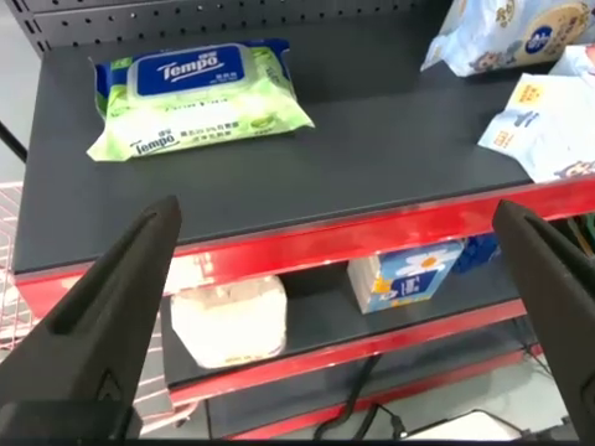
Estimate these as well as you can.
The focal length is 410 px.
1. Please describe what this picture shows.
The picture shows a black shelving unit with red edges holding a green and blue Tempo pack, pale blue and white packages, a blue and white box and a white item, with dark gripper fingers visible at both sides.
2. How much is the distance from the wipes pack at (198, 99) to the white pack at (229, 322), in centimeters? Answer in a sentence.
The distance of the wipes pack at (198, 99) from the white pack at (229, 322) is about 33.0 cm.
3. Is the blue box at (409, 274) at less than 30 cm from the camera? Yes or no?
No
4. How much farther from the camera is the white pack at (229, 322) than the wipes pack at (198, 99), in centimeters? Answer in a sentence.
The depth of the white pack at (229, 322) minus the depth of the wipes pack at (198, 99) comes out to 21.6 cm.
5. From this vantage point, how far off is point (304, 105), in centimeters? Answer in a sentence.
Relative to the camera, point (304, 105) sits at a depth of 43.8 cm.
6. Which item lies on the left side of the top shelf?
A green and blue Tempo pack
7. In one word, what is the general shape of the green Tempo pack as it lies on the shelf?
Rectangular
